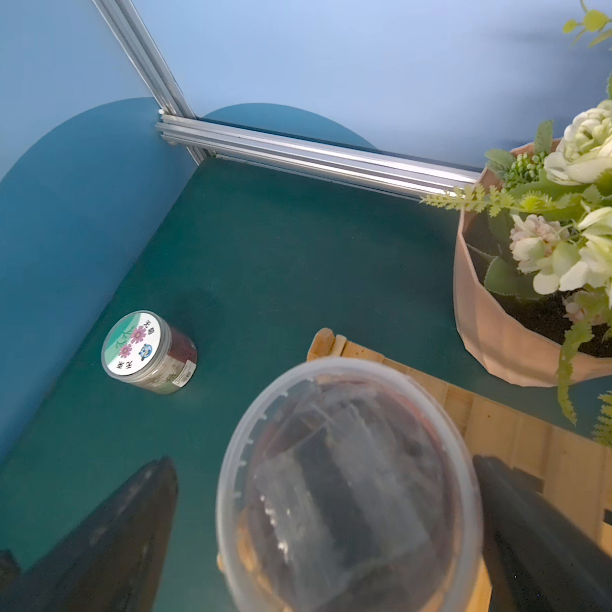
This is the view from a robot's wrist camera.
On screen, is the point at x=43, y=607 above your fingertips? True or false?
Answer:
False.
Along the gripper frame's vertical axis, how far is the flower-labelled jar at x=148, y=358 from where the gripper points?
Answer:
Move 17 centimeters down.
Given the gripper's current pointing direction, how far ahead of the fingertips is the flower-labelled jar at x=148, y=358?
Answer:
It's 27 centimeters.
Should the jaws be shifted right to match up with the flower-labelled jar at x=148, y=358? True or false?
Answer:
False.
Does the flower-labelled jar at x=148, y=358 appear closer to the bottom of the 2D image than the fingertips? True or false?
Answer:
False.
